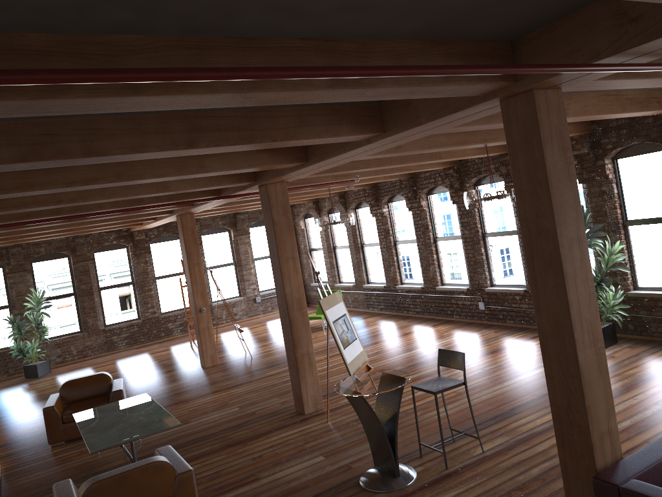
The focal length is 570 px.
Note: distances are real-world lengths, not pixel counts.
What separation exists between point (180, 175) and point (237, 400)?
4.51m

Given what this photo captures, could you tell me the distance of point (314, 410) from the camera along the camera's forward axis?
299 inches

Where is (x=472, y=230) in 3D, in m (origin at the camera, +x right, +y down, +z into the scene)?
(2.76, 0.16, 11.18)

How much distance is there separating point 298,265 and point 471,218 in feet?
15.6

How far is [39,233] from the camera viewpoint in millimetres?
11413

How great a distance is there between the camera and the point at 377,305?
1443 cm

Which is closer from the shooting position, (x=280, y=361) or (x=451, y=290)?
(x=280, y=361)

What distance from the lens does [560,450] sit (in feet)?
12.9

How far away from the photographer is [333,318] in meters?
6.87

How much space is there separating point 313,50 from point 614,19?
5.30 feet

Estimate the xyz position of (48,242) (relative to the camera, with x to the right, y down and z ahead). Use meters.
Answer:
(-7.15, 0.53, 14.48)

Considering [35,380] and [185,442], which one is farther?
[35,380]

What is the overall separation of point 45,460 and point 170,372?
409cm

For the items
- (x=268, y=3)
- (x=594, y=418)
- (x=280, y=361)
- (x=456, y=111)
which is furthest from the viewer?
(x=280, y=361)

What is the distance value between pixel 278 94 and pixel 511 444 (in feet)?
14.5

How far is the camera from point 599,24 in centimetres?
312

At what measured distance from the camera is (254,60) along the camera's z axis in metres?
2.76

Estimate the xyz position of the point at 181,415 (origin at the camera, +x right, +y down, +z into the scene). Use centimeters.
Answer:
(-219, 285, 842)

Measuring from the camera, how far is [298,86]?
2.86 m

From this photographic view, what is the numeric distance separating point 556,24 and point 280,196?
478 centimetres

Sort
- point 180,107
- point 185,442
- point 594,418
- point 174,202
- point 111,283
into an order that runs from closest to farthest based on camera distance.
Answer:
point 180,107 < point 594,418 < point 185,442 < point 174,202 < point 111,283

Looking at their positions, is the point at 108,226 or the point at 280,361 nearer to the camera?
the point at 280,361

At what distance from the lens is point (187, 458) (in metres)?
6.70
